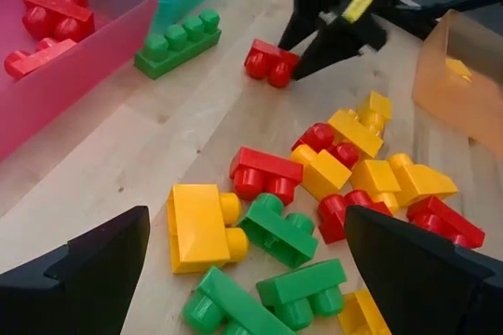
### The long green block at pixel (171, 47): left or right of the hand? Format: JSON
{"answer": "left"}

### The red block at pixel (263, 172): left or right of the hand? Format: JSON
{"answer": "right"}

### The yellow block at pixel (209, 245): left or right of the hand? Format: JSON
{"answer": "left"}

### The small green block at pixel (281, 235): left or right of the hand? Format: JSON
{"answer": "right"}

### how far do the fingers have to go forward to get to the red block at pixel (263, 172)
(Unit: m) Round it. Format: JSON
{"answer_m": 0.17}

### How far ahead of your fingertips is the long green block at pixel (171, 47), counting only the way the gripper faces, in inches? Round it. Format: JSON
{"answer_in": 11}

